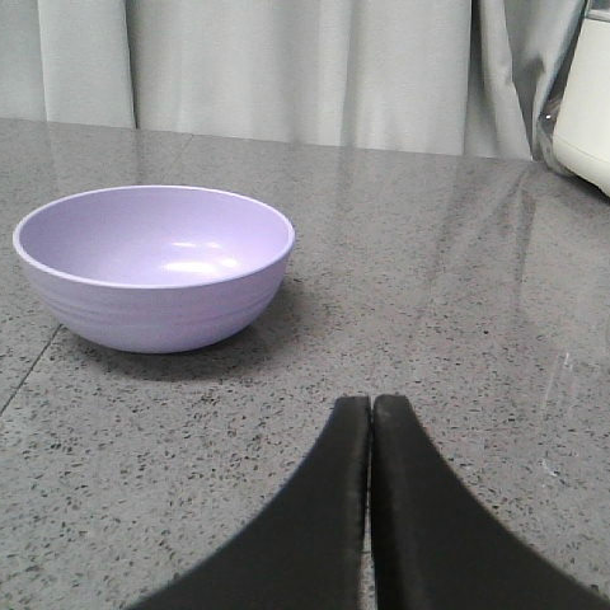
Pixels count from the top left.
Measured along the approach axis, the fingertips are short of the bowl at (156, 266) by 25.3 centimeters.
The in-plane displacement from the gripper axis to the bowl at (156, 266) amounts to 12.5 centimeters to the left and 5.3 centimeters down.
